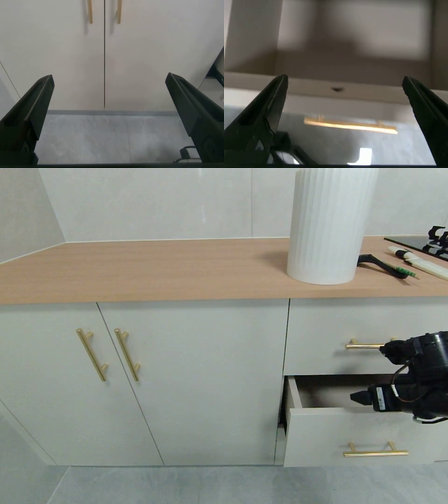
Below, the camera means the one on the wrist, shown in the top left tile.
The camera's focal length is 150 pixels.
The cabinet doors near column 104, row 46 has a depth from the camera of 52 centimeters.
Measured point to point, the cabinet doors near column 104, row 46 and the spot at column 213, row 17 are 34 centimeters apart.
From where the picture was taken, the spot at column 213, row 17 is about 46 centimeters away.
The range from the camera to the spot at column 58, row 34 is 48 centimeters.
